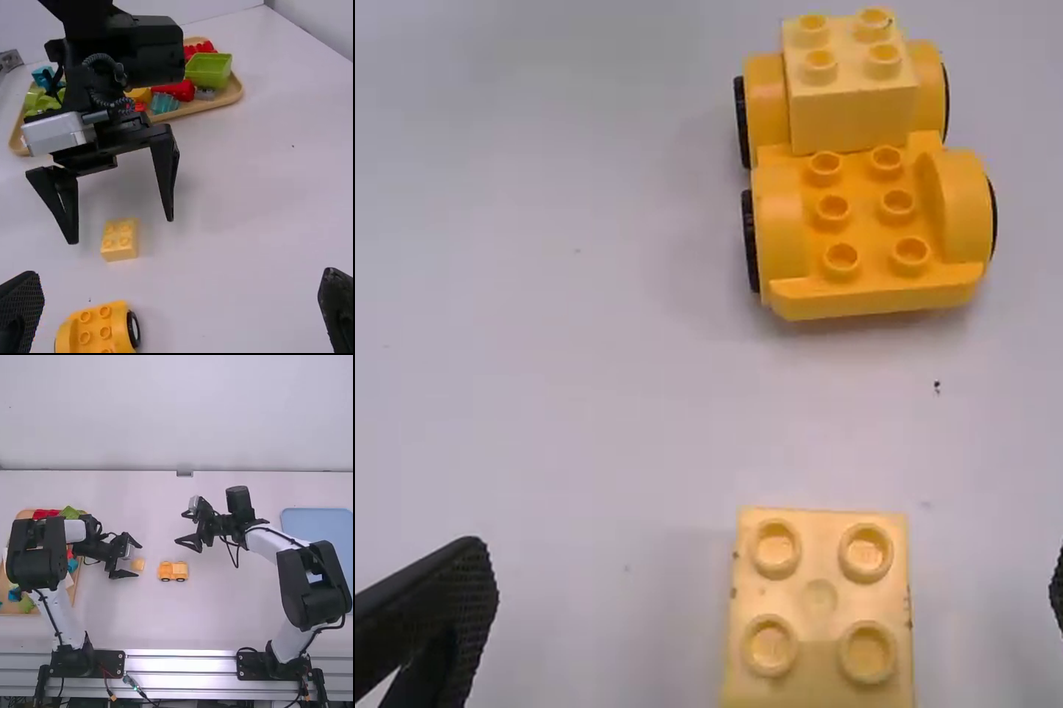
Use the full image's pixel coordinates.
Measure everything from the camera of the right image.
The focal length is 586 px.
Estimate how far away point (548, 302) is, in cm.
16.2
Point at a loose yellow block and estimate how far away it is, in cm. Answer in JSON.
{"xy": [818, 626], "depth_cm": 9.9}
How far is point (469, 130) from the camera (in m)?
0.20
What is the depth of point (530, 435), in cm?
14.2
